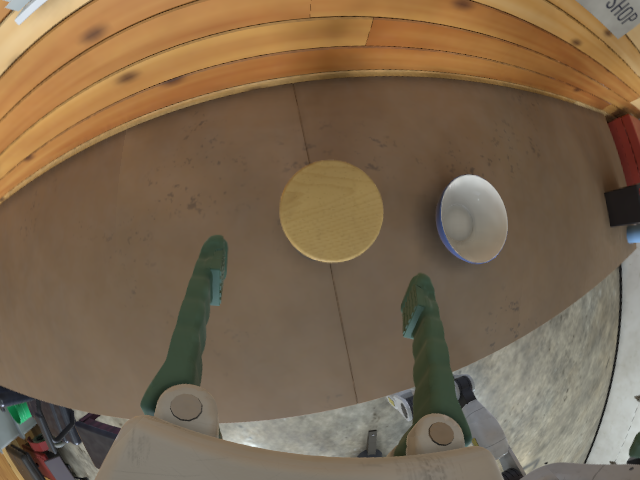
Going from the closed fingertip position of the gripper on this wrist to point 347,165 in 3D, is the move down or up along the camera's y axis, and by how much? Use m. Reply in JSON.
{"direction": "up", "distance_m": 0.097}

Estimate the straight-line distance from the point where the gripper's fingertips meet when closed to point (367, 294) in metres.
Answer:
0.26

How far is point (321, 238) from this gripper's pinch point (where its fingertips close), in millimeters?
68

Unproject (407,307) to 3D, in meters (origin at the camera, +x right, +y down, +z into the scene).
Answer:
(0.057, 0.044, 0.159)

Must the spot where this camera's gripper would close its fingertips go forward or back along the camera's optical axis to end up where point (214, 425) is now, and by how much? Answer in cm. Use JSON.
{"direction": "back", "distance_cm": 12.3}

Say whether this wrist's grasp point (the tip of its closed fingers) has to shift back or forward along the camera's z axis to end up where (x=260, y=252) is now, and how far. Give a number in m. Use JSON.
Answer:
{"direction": "forward", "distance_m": 0.236}

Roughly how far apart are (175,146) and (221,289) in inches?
15.84

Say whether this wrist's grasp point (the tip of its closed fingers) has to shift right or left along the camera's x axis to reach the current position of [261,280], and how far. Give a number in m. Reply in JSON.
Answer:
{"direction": "left", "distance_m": 0.093}

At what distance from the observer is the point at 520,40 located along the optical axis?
30.5 centimetres

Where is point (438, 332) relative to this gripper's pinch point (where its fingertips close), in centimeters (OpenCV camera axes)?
(6.1, 2.3, -5.8)

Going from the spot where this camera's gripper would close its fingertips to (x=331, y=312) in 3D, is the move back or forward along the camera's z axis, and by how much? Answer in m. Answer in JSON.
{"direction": "forward", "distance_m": 0.236}

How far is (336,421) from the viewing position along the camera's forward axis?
1.25 meters

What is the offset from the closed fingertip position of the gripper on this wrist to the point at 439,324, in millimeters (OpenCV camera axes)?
(64, 21, -52)

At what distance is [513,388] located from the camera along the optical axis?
1335 mm

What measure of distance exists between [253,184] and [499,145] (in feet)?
1.75

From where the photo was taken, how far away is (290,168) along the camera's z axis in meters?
0.42

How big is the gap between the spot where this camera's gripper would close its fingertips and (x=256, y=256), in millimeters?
256

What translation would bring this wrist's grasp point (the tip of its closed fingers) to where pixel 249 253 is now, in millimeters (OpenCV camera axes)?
(-113, -2, 234)

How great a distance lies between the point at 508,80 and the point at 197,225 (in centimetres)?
80.1

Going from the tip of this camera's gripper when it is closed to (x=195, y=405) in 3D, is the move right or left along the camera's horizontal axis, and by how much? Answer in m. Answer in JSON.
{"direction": "left", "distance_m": 0.033}
